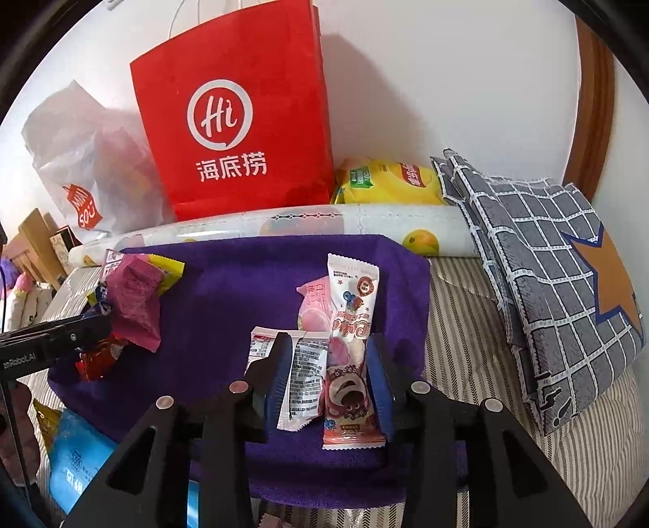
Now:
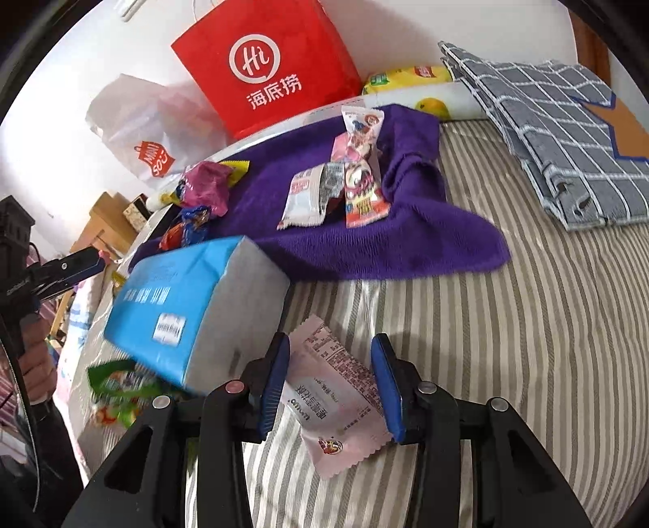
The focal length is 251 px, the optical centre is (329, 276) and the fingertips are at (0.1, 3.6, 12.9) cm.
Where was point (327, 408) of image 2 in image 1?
out of view
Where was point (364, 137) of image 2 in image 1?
[354, 318]
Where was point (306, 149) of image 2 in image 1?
[258, 266]
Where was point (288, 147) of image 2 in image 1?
[237, 255]
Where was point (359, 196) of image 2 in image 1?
[346, 418]
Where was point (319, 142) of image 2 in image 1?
[276, 262]
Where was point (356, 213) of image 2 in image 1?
[338, 432]
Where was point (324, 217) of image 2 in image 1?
[296, 426]
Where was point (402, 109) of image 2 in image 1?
[392, 249]
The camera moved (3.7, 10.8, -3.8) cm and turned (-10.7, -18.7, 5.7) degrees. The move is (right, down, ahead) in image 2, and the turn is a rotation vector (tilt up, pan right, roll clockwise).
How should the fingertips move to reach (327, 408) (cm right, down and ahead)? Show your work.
Same point in image 1: out of view, so can't triangulate
Estimated depth ≈ 9.9 cm
Right of the camera ≈ -0.1 cm
Down from the camera ≈ 5.8 cm
From the fingertips = (right, down, depth) - fingertips = (-0.1, 5.8, 9.9) - (0.1, 3.6, 12.9) = (-0.2, 2.2, -3.0) cm
If I closed now, would that point be between the fingertips? maybe
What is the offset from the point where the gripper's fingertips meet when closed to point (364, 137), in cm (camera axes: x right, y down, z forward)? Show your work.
Same point in image 1: (354, 318)
Lens distortion: too large to triangulate
Estimated depth ≈ 18.2 cm
Right of the camera ≈ 2.9 cm
Down from the camera ≈ -11.4 cm
From the fingertips = (right, down, depth) - fingertips = (2.9, -11.4, 18.2) - (0.1, 3.6, 12.9) = (2.8, -15.0, 5.3) cm
If I closed now, would that point be between the fingertips? no
